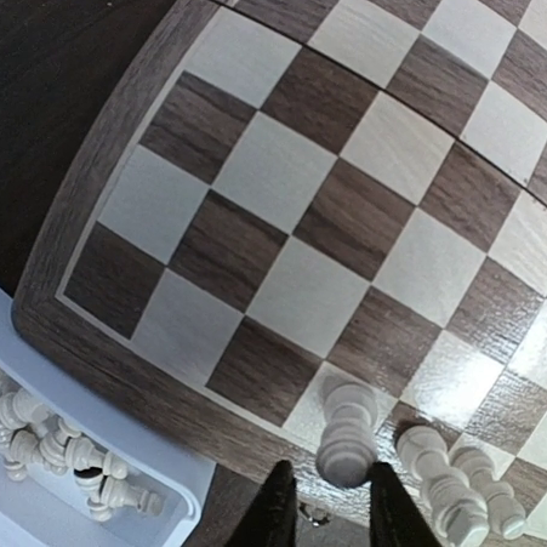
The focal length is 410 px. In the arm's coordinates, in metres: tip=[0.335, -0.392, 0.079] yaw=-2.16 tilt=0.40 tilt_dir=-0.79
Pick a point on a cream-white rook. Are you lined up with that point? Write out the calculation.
Cream-white rook: pixel (460, 516)
Spot straight below the gripper: (334, 480)
Offset right in the picture ~ 0.033 m
Offset up in the picture ~ -0.014 m
Picture right, in the arm's axes = (cos(yaw), sin(yaw)) = (cos(-2.16), sin(-2.16)) = (-0.556, -0.831)
Picture up, in the arm's axes = (-sin(yaw), cos(yaw)) = (0.831, -0.556)
Move = offset right * picture right + offset up * picture up = 0.033 * (-0.556, -0.831) + (-0.014) * (0.831, -0.556) = (-0.030, -0.020) m
Goal = tip + move = (0.335, -0.392) + (-0.030, -0.020) = (0.305, -0.412) m
Length of the move = sqrt((-0.030)**2 + (-0.020)**2) = 0.036 m
Lined up (within 0.02 m)? 0.036 >= 0.02, so no
